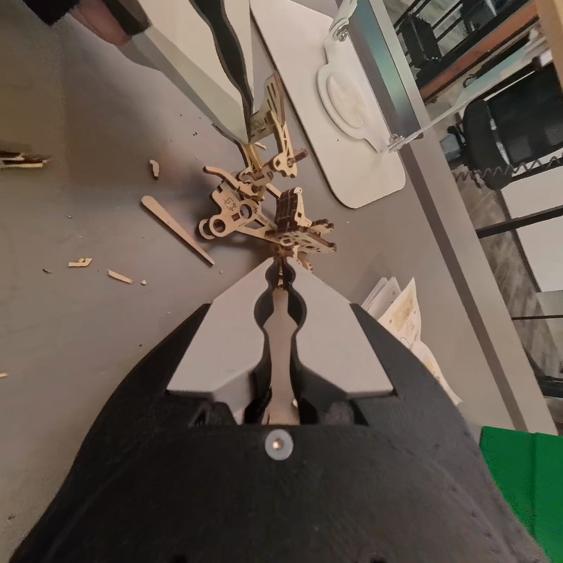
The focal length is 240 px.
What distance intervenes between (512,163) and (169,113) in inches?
89.68

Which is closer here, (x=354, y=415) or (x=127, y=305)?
(x=354, y=415)

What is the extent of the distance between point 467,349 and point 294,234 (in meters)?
0.351

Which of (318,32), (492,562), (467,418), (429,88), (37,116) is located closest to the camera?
(492,562)

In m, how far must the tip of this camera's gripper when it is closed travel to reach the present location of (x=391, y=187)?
0.231

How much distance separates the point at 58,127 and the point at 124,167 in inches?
1.22

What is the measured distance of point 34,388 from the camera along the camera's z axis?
9.9cm

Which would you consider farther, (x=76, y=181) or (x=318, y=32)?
(x=318, y=32)

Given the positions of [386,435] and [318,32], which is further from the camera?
[318,32]

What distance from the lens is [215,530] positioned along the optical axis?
0.039 m

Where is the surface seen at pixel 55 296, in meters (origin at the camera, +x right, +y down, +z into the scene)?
(-0.103, 0.007, 0.108)

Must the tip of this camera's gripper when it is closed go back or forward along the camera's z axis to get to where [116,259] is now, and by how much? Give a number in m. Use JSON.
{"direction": "back", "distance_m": 0.029}

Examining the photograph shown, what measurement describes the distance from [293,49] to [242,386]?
31.9cm

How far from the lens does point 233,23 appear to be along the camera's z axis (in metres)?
0.101

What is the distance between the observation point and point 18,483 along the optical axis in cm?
9.1

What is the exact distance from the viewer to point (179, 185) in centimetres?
15.0

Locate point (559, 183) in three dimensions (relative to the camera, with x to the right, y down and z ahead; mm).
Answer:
(3412, -1206, 2904)

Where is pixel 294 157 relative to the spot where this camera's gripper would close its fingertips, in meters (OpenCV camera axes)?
(0.007, -0.053, -0.022)

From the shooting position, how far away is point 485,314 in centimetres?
41.0

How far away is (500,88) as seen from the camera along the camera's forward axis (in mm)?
1402

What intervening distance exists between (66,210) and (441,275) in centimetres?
40.9

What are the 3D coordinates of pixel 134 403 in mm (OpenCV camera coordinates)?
(-37, 31, 60)

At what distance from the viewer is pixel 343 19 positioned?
0.824 ft

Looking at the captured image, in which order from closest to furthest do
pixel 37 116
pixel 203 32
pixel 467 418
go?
pixel 203 32 → pixel 37 116 → pixel 467 418

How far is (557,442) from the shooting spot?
25.8 cm

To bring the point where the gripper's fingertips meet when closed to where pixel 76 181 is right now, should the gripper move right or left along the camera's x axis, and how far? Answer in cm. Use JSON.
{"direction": "left", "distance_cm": 10.5}

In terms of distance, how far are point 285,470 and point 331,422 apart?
0.016 m
